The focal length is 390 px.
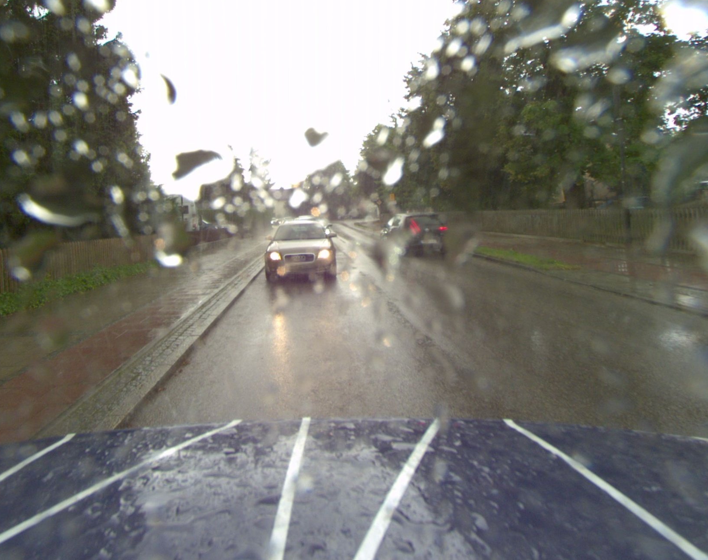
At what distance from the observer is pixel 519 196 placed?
21830 mm

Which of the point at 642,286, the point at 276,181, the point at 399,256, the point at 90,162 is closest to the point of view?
the point at 90,162

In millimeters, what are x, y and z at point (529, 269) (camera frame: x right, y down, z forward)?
(4139, -324, 10098)

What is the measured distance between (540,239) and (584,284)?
7.29 meters

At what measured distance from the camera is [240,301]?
7720mm

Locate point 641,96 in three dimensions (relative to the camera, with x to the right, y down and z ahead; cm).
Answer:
(1035, -673, 1483)

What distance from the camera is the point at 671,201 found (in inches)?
924

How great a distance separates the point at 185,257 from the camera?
592 inches

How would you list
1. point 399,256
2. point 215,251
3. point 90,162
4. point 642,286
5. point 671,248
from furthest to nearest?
point 215,251 > point 399,256 > point 671,248 > point 642,286 > point 90,162

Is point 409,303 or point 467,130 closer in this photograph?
point 409,303

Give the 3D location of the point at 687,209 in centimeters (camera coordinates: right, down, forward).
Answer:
(830, -186, 1087)

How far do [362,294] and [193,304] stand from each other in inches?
131

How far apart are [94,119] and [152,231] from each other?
5.66 meters

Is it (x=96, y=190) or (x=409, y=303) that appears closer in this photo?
(x=409, y=303)

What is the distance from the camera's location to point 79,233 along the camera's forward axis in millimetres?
10764

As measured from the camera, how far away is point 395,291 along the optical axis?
8.58 meters

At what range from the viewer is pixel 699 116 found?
1558cm

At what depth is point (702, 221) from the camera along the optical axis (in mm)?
9529

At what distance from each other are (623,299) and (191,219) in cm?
1592

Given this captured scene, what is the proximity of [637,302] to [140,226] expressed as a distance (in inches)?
477

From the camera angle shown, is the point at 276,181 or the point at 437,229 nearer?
the point at 437,229

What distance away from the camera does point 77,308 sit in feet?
22.9

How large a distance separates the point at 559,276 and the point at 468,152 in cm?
1234
